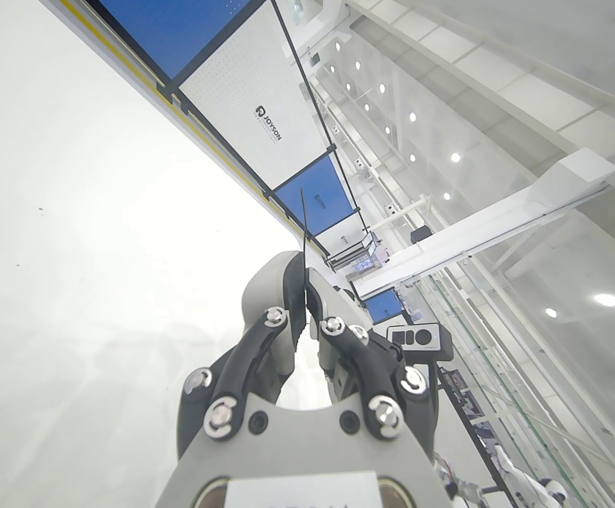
* **pixel [250, 62] z distance from camera:** 1.65m
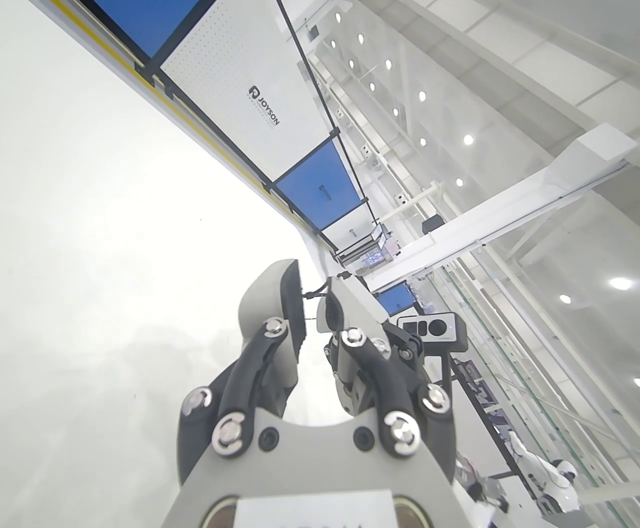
* **pixel [526, 331] z distance from camera:** 4.19m
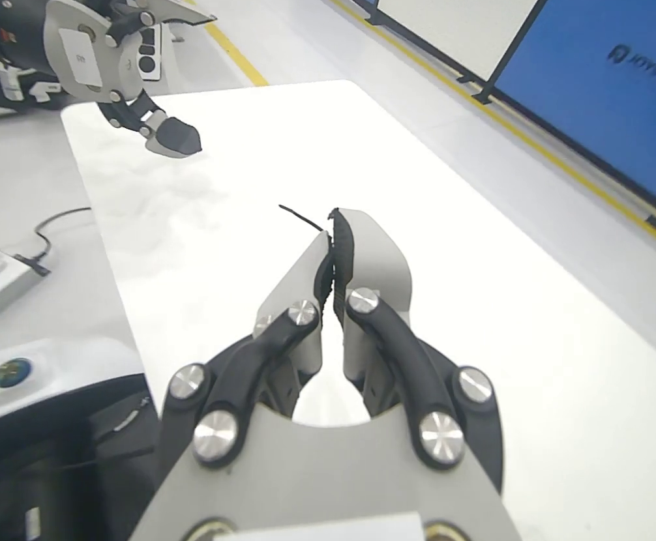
* **the white table at [471, 273] z distance from camera:** 0.43m
